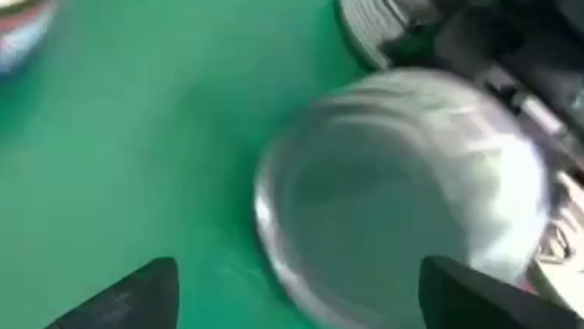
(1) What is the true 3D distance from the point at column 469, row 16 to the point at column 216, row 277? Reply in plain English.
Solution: Straight-line distance, the point at column 469, row 16 to the point at column 216, row 277: 12.1 centimeters.
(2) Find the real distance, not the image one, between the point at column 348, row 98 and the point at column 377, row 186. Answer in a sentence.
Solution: The segment joining the point at column 348, row 98 and the point at column 377, row 186 has a length of 2.8 centimeters.
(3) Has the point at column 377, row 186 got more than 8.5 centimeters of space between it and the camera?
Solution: Yes
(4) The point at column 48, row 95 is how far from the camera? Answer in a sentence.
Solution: The scene depth at the point at column 48, row 95 is 16.9 centimeters.
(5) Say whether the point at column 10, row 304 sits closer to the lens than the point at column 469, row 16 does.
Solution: Yes
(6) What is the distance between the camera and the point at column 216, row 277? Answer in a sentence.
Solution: Judging by eye, the point at column 216, row 277 is 17.2 centimeters from the camera.
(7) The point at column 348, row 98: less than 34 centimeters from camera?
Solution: Yes
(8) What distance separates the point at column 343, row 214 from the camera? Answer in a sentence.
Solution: The camera's distance to the point at column 343, row 214 comes out to 16.1 centimeters.
